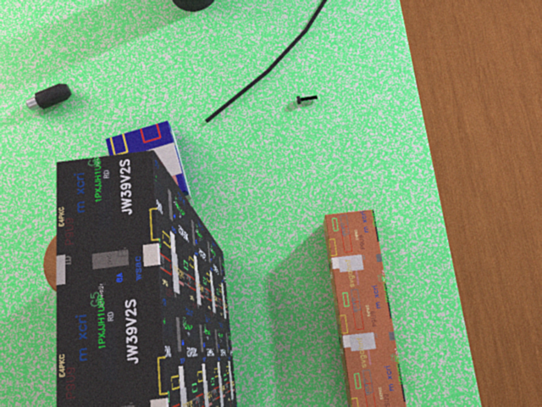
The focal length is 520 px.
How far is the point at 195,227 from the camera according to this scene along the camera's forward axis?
0.389 metres

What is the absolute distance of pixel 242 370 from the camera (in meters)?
0.527

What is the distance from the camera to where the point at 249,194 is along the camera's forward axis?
0.578m

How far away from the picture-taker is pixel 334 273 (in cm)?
51.2

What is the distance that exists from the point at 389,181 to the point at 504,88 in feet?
3.596

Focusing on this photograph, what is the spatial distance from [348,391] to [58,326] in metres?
0.318

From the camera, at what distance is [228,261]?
21.98 inches

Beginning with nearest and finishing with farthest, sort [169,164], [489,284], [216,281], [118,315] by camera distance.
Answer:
1. [118,315]
2. [216,281]
3. [169,164]
4. [489,284]

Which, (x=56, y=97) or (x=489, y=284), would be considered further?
(x=489, y=284)

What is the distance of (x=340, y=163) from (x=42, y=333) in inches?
14.37

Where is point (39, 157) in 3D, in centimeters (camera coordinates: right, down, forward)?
(-26.6, -5.3, 60.0)

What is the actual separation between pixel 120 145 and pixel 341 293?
0.929ft

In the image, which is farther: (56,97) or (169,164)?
(56,97)

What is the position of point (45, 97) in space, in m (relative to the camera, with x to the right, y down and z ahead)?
(-0.259, -0.121, 0.600)

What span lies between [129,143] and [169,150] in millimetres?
46

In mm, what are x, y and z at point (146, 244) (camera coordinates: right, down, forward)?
(-63, 21, 265)

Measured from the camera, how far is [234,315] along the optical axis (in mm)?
542

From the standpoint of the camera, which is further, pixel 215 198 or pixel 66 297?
pixel 215 198

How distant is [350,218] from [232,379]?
0.195 meters

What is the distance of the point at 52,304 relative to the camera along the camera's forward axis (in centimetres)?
55.3

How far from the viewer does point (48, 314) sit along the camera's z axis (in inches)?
21.67

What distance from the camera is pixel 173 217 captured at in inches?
12.22

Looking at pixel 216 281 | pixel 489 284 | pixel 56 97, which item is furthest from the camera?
pixel 489 284
